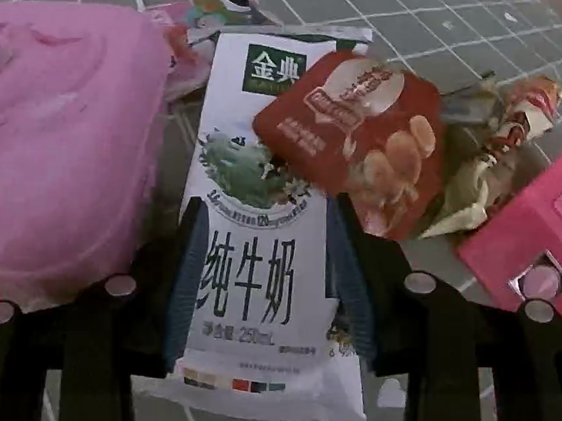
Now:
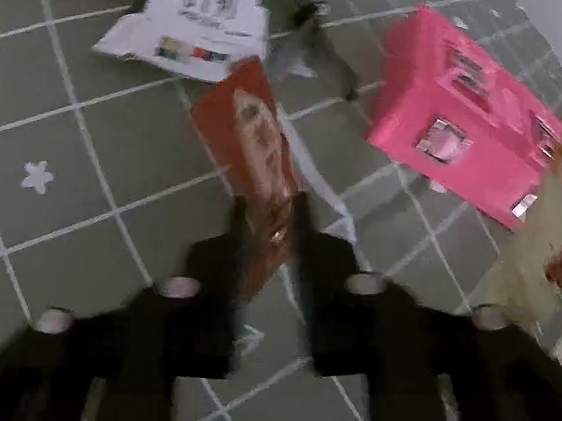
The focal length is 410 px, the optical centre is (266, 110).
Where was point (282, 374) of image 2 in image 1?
out of view
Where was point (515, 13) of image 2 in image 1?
out of view
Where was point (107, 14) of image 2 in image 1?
hidden
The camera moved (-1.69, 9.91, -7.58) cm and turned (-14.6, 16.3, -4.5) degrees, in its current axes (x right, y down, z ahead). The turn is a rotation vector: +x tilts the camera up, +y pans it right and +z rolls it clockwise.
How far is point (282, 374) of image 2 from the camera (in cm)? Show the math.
Match in image 1: out of view, so can't triangulate
Depth ~ 14.4 cm
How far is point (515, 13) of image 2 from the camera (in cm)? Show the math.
Match in image 1: out of view, so can't triangulate
Depth ~ 42.5 cm
